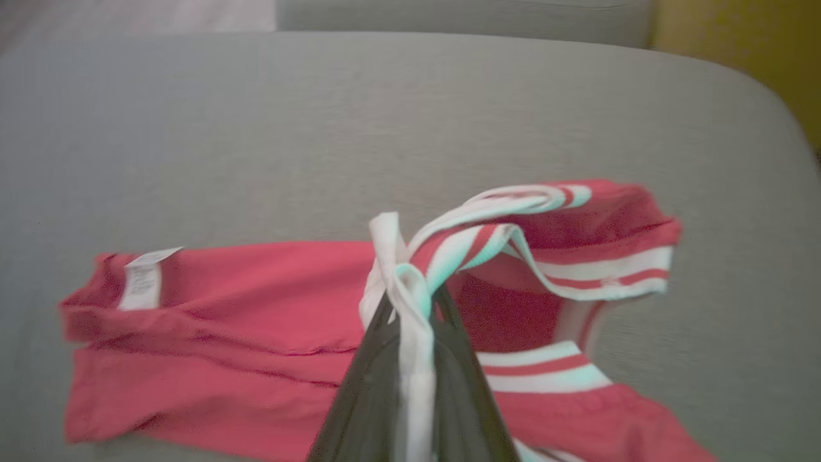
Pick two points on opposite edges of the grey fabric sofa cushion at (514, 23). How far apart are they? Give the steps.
Actual size ≈ 55.1 cm
Edges: (276, 23), (650, 23)
Size in pixels = 650 - 276 = 374 px
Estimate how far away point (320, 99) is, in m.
0.305
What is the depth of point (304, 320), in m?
0.223
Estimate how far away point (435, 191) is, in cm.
25.8
